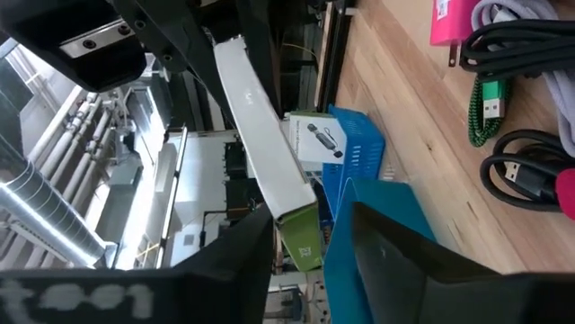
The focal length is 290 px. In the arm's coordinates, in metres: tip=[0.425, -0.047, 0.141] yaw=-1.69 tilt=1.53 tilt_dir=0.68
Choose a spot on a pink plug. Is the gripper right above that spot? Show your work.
Pink plug: at (456, 21)
Going straight down, the gripper lands: right of the image
Error right in the image: about -0.026 m
Error up in the image: about 0.145 m
Image right, in the arm's axes = (cos(yaw), sin(yaw)) = (cos(-1.69), sin(-1.69)) = (-0.119, -0.993)
Image up, in the arm's axes = (-sin(yaw), cos(yaw)) = (0.993, -0.119)
Move = error right * image right + error up * image up = -0.026 * (-0.119, -0.993) + 0.145 * (0.993, -0.119) = (0.147, 0.009) m
New position = tip + move = (0.425, -0.047) + (0.147, 0.009) = (0.572, -0.038) m
Distance to move = sqrt(0.147^2 + 0.009^2) = 0.147 m
Lined up (within 0.02 m)? 0.147 >= 0.02, so no
